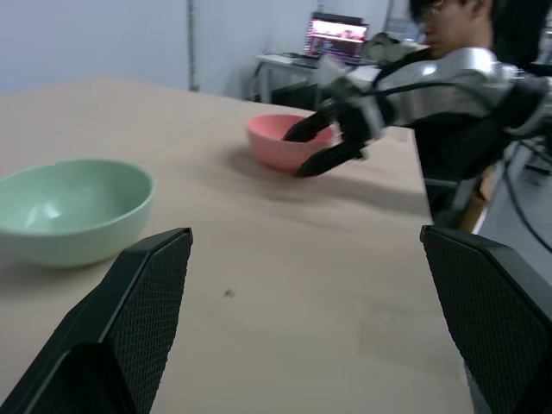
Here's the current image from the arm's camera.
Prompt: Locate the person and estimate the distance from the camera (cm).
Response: (460, 28), 83 centimetres

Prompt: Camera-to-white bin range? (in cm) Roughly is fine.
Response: Not found

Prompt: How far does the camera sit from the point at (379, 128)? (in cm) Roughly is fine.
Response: About 40 centimetres

